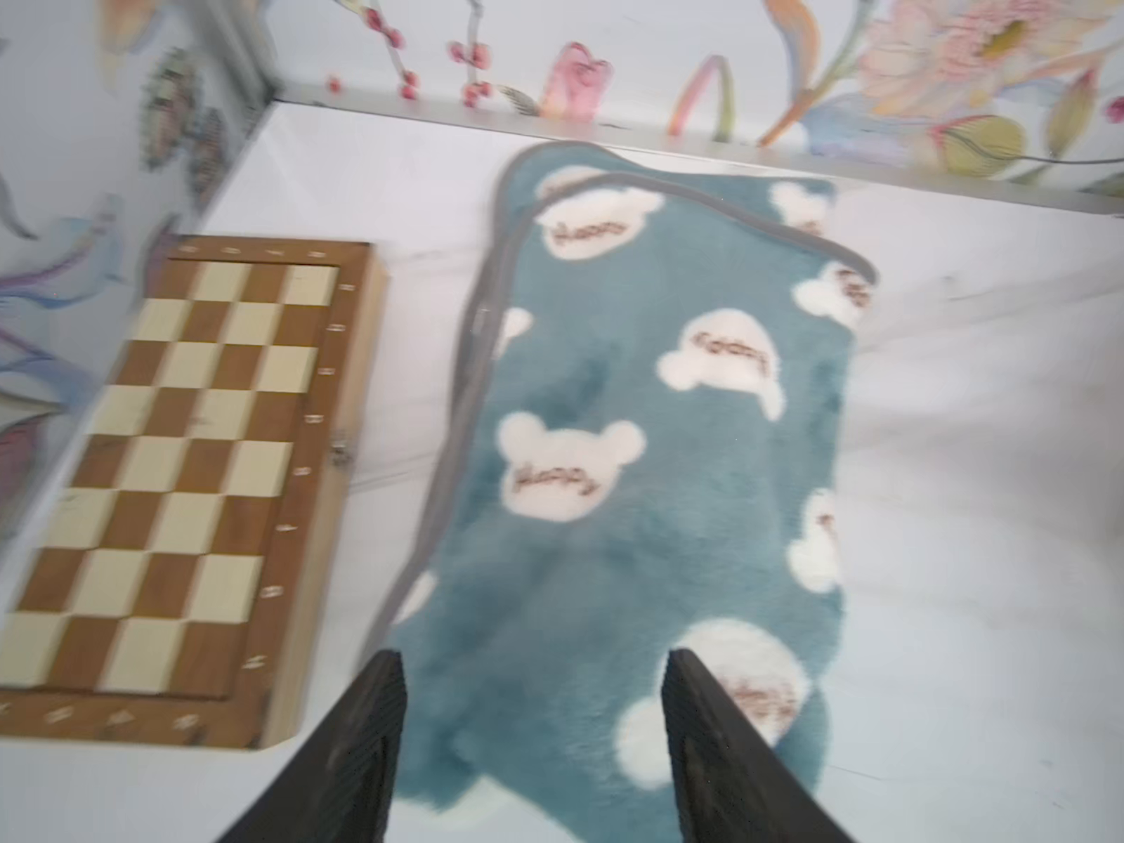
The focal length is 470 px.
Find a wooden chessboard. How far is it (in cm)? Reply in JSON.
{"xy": [157, 642], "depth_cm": 19.8}
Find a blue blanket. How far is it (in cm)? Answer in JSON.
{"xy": [671, 393], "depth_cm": 22.8}
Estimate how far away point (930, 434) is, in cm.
26.6
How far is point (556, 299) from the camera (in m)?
0.254
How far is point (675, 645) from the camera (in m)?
0.183
